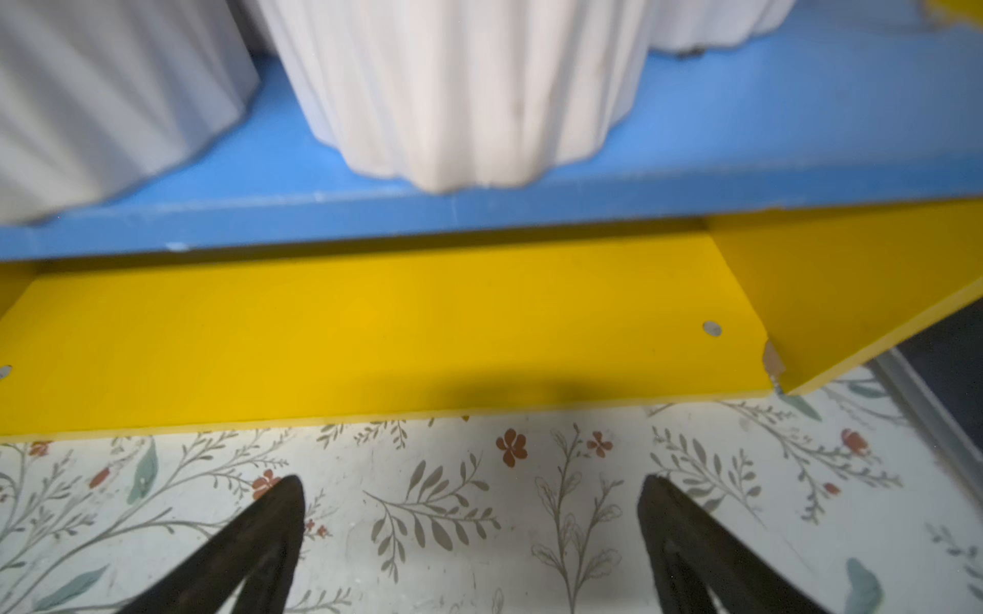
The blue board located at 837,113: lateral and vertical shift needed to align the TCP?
9.1 cm to the right, 8.8 cm up.
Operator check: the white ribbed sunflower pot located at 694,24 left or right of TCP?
Right.
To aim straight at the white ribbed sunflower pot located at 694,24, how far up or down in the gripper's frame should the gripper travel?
11.0 cm up.
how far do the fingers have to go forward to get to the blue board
Around 3.7 cm.
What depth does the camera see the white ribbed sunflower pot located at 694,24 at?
Around 10.0 cm.
